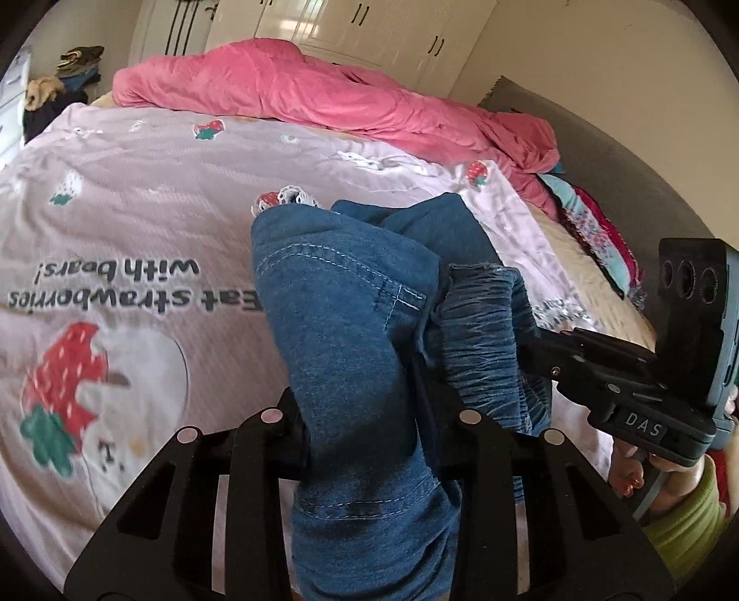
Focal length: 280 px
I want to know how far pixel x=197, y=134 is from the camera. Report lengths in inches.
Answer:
Roughly 14.0 in.
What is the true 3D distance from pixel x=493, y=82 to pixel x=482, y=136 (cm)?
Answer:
About 171.6 cm, straight-line.
